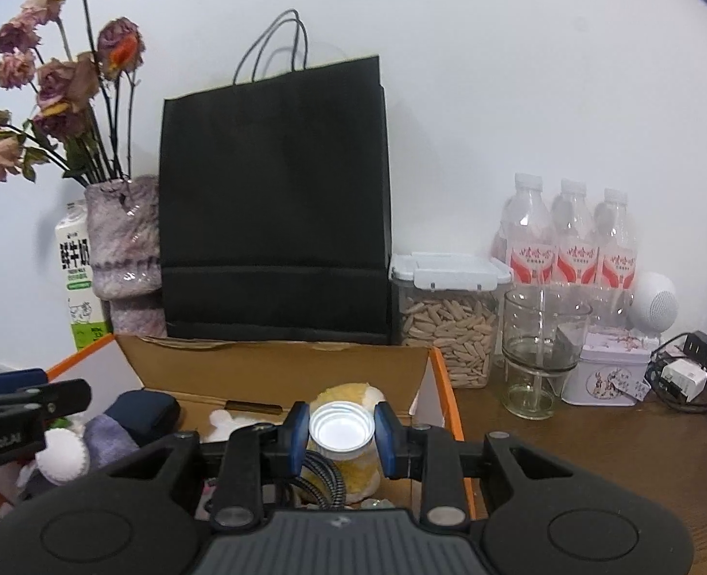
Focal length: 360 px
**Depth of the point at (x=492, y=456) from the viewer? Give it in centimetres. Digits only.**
7.8

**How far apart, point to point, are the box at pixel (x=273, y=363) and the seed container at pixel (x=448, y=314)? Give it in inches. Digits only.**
6.5

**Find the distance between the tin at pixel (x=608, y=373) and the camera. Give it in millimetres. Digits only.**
289

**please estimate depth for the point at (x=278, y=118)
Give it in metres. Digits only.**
0.318

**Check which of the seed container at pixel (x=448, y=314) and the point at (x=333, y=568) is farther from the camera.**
seed container at pixel (x=448, y=314)

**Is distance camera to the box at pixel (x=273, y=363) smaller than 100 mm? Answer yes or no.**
no

